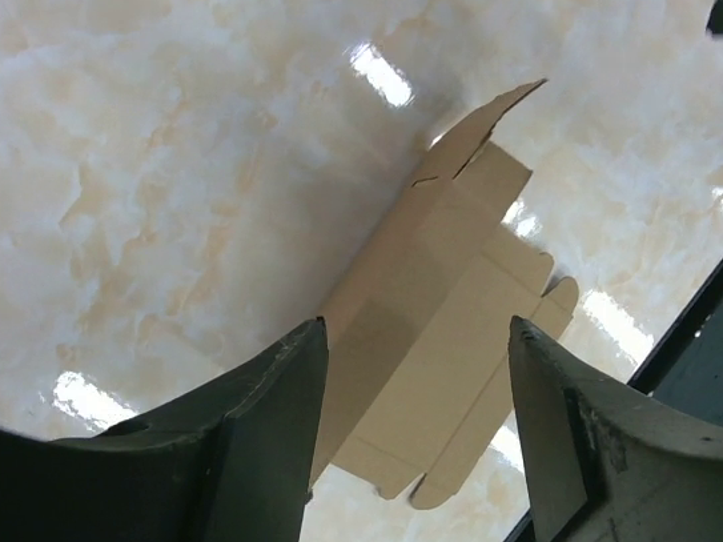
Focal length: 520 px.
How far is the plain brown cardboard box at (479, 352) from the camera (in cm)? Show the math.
Physical size ≈ 16.7 cm
Opposite edges: (382, 494), (547, 256)
Apparent size = √((547 - 382)² + (494 - 256)²) = 290 px
Distance = focal length × physical size / apparent size = 520 × 16.7 / 290 = 29.9 cm
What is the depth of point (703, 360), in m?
0.359
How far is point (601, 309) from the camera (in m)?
0.326
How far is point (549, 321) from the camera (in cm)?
31.4
